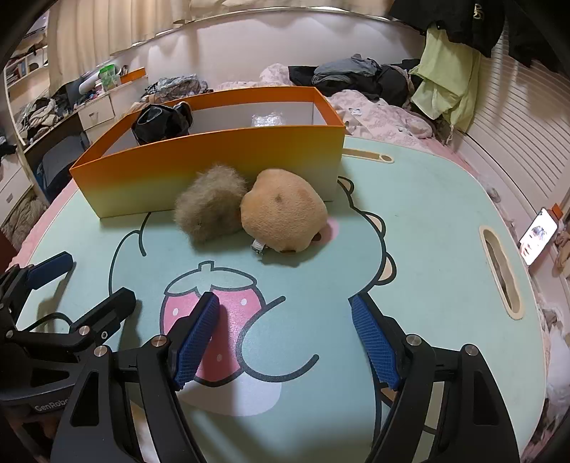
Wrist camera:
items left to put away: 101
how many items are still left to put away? 101 items
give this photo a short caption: fuzzy brown things by a box on a table
I want the one farther from the camera, the mint tabletop located at (428, 221) or the orange box located at (208, 147). The mint tabletop
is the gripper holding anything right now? no, nothing between its fingers
I'd like the distance from the camera to point (140, 129). Around 14.4 centimeters
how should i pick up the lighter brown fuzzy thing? squeeze it gently around its sides and lift it straight up, since it looks soft.
